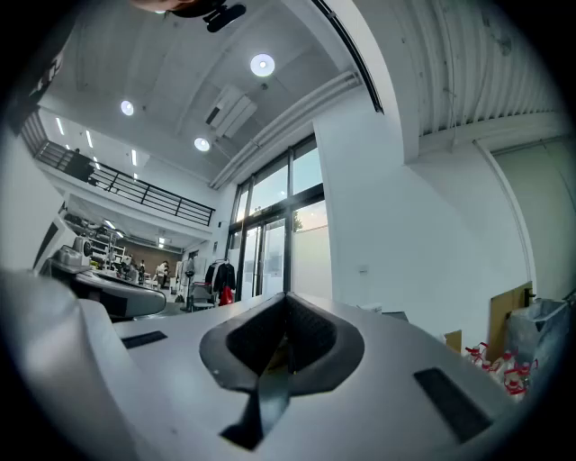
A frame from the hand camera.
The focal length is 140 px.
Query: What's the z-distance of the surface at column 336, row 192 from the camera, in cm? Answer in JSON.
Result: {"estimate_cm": 185.9}
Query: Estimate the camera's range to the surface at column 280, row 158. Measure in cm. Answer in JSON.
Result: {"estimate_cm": 385.9}
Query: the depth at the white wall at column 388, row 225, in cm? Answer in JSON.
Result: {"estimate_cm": 129.4}
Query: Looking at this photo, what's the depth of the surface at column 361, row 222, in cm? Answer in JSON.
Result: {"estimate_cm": 150.9}
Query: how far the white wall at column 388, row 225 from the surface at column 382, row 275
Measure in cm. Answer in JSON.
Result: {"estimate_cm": 54.7}
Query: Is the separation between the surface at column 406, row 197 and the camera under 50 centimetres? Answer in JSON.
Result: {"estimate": false}
